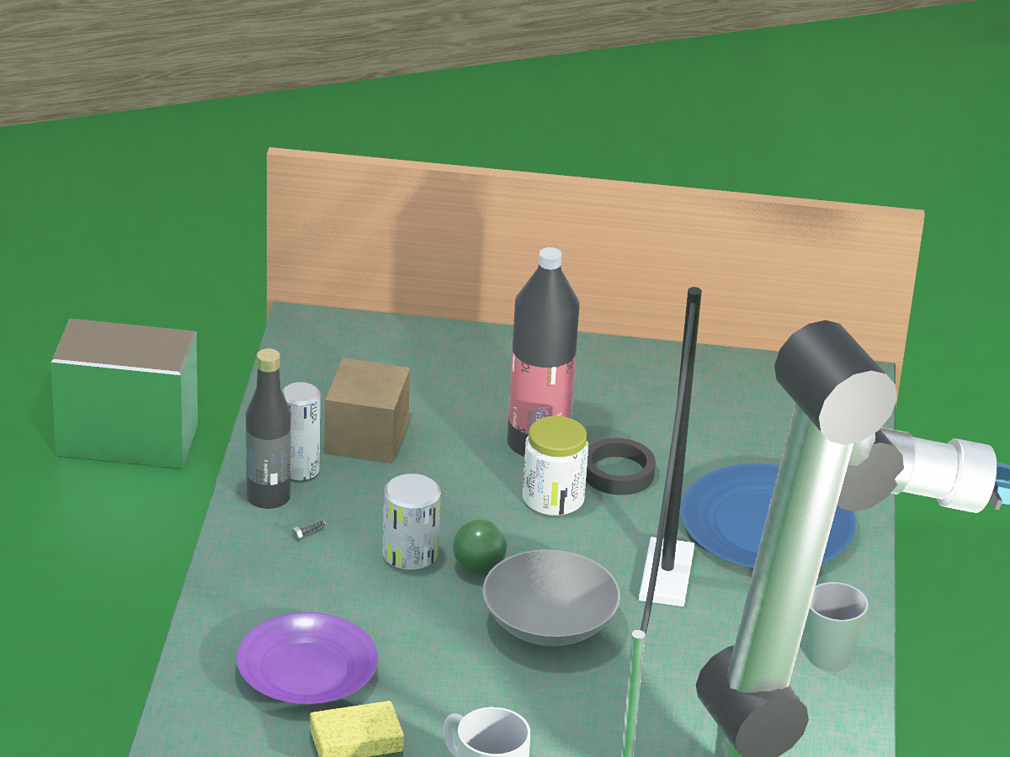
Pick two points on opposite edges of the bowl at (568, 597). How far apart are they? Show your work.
Physical size ≈ 17.4 cm
Endpoints: (484, 597), (619, 597)
Apparent size = 619 - 484 = 135 px
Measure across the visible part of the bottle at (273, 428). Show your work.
Physical size ≈ 5.9 cm
Endpoints: (246, 428), (290, 428)
Apparent size = 290 - 246 = 44 px
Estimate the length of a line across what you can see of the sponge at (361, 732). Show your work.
Physical size ≈ 10.7 cm
Endpoints: (312, 740), (400, 727)
Apparent size = sqrt((400 - 312)^2 + (740 - 727)^2) = 89 px
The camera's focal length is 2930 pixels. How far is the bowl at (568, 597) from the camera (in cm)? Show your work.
Depth = focal length * physical size / apparent size = 2930 * 17.4 / 135 = 377.6 cm
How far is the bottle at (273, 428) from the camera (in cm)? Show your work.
Depth = focal length * physical size / apparent size = 2930 * 5.9 / 44 = 392.9 cm
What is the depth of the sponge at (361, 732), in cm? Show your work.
Depth = focal length * physical size / apparent size = 2930 * 10.7 / 89 = 352.3 cm
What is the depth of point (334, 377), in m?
4.057
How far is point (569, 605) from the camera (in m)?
3.809
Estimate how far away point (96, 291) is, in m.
5.527
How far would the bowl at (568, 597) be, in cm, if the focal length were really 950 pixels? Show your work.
Depth = focal length * physical size / apparent size = 950 * 17.4 / 135 = 122.4 cm
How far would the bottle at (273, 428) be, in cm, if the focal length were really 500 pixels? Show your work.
Depth = focal length * physical size / apparent size = 500 * 5.9 / 44 = 67.0 cm
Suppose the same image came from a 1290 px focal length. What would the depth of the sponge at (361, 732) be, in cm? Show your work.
Depth = focal length * physical size / apparent size = 1290 * 10.7 / 89 = 155.1 cm
